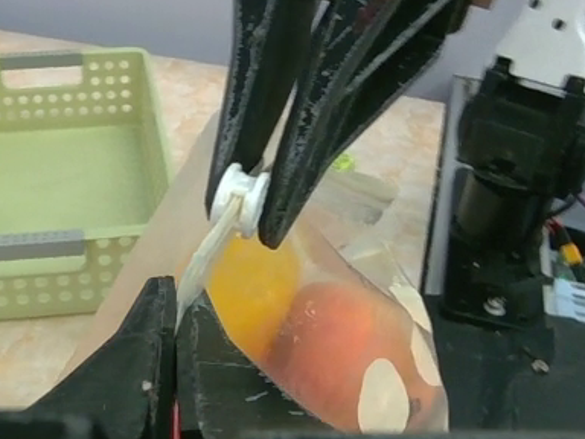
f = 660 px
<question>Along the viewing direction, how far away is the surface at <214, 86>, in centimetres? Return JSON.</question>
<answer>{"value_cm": 76.6}</answer>
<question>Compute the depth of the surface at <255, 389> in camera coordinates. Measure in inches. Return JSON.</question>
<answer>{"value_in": 3.4}</answer>
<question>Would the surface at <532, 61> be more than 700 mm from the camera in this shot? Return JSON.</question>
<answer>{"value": false}</answer>
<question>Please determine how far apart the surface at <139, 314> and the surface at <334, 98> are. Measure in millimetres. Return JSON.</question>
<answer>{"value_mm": 65}</answer>
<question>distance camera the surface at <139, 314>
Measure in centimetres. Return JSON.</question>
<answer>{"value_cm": 11.9}</answer>
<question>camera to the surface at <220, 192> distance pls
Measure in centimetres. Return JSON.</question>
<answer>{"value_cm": 15.0}</answer>
